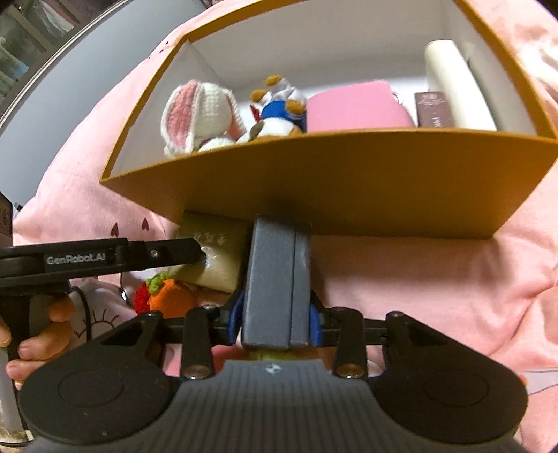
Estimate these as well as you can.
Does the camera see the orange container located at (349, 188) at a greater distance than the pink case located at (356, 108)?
no
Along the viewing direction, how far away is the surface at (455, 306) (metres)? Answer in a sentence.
The surface at (455, 306) appears at a camera distance of 0.132 m.
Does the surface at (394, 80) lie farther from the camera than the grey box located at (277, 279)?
yes
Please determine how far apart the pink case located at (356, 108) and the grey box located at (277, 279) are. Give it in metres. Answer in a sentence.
The distance separating the pink case located at (356, 108) and the grey box located at (277, 279) is roughly 0.133 m.
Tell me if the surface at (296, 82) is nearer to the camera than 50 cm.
yes
